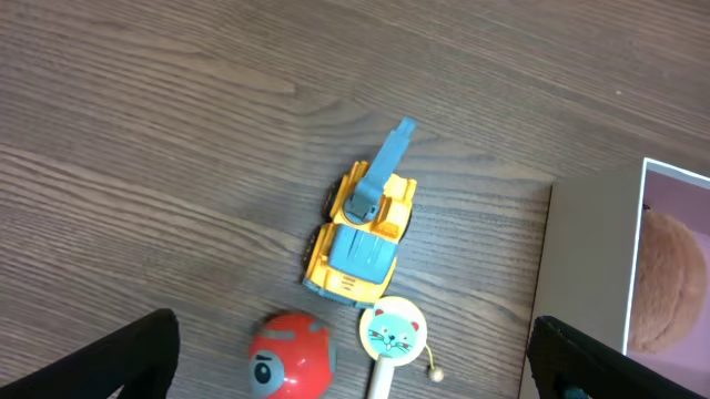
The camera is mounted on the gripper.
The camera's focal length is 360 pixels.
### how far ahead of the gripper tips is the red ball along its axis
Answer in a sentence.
The gripper's remaining advance to be level with the red ball is 86 mm.

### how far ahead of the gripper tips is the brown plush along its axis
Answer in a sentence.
The gripper's remaining advance to be level with the brown plush is 115 mm.

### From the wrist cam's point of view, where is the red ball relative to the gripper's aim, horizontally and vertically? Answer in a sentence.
In the plane at right angles to the fingers, the tool must move to align with the red ball by 39 mm left and 107 mm down.

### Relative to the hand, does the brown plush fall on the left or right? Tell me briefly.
The brown plush is positioned to the gripper's right.

